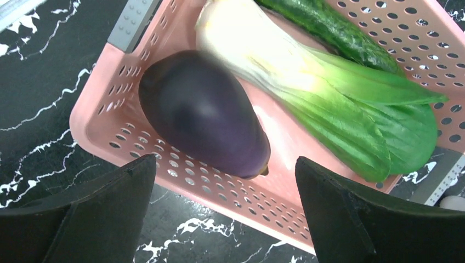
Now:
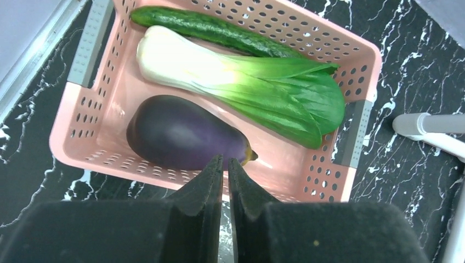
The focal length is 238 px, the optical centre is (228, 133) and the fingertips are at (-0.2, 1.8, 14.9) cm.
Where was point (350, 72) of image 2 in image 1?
[450, 107]
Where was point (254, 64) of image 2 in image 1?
[344, 73]
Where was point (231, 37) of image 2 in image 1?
[323, 24]
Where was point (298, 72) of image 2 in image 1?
[398, 101]
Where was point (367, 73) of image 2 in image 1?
out of view
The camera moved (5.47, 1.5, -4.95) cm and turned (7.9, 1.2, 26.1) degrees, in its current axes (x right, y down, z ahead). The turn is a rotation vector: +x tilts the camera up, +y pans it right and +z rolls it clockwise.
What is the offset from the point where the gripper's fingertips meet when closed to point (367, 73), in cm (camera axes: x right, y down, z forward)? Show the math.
Same point in image 1: out of view, so can't triangulate
Depth ≈ 27.6 cm
Right of the camera ≈ 16.3 cm
Down from the camera ≈ -7.1 cm
From the fingertips = (right, down, depth) - fingertips = (16.3, -7.1, 27.6) - (-0.2, 1.8, 14.9) = (16.5, -8.9, 12.7) cm
Would closing now pinch that exact spot? no
